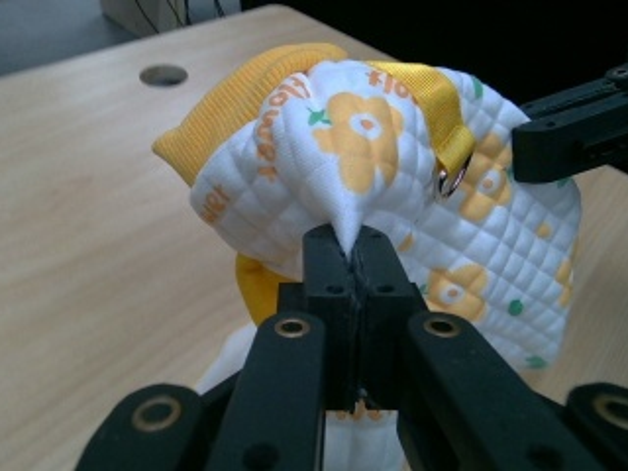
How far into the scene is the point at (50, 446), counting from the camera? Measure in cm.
It's roughly 20.3 cm from the lens.
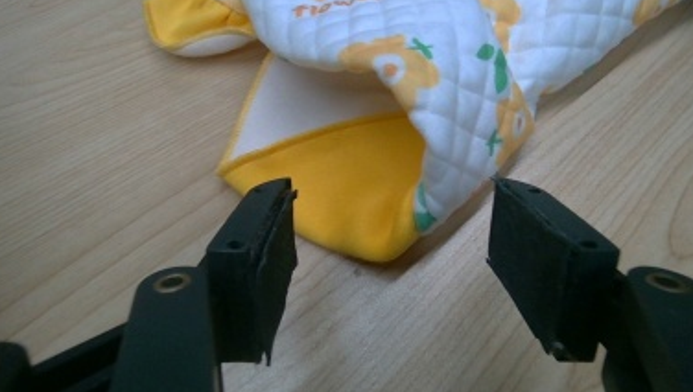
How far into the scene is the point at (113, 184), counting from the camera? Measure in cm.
It's roughly 15.3 cm from the lens.
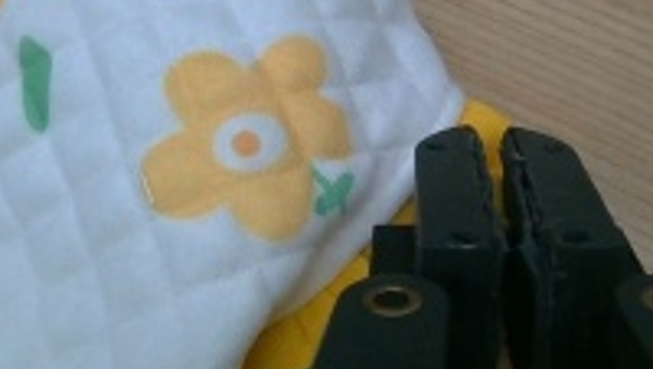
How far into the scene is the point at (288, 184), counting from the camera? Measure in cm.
It's roughly 8.2 cm from the lens.
